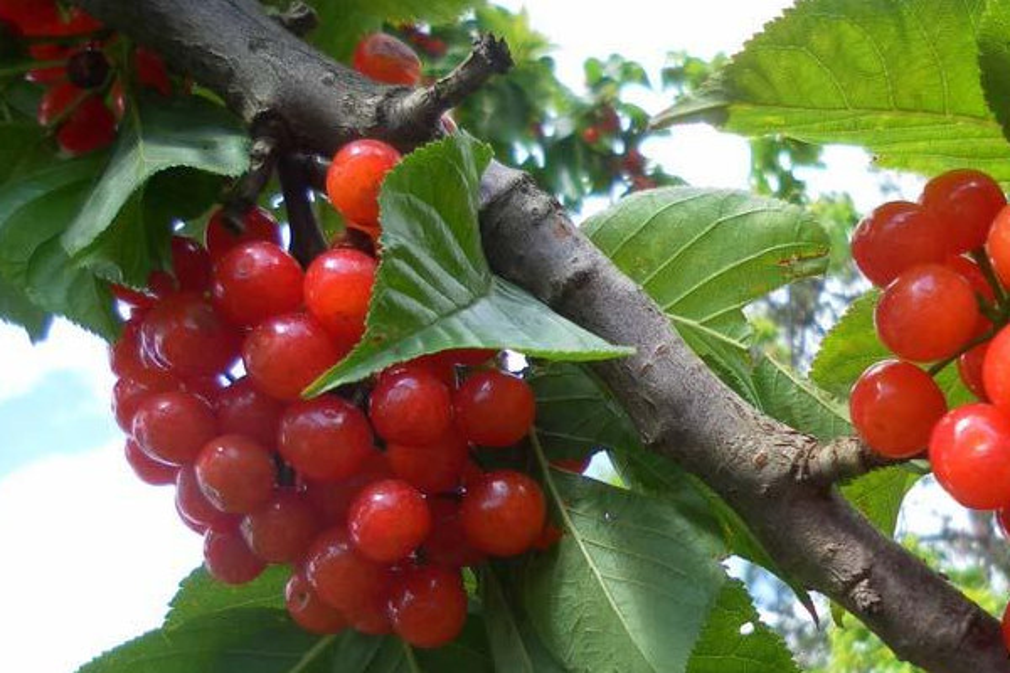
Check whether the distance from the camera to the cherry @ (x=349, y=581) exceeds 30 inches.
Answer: No.
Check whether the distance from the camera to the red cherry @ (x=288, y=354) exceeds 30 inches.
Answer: No.
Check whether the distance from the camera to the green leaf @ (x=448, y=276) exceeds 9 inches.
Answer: Yes.
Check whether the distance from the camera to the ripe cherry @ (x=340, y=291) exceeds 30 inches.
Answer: No.
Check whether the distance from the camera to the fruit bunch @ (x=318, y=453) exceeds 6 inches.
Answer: Yes.
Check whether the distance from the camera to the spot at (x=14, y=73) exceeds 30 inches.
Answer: No.
